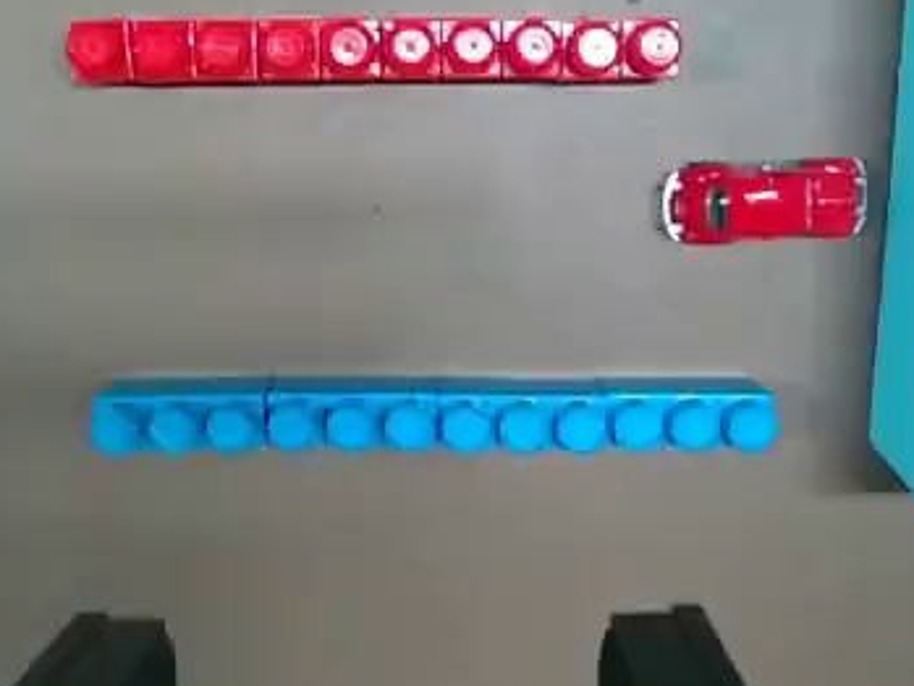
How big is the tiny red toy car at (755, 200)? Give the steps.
True size ≈ 11.1 cm
Edge pixels: (660, 204), (864, 197)
Size in pixels = √((864 - 660)² + (204 - 197)²) = 204 px
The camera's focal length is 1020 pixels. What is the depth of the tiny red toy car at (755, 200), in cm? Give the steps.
Depth = focal length × true size / size in pixels = 1020 × 11.1 / 204 = 55.5 cm
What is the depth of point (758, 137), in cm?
57.4
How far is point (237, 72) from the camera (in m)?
0.52
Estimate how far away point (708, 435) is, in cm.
55.9
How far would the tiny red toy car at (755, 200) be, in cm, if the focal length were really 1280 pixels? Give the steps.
Depth = focal length × true size / size in pixels = 1280 × 11.1 / 204 = 69.6 cm
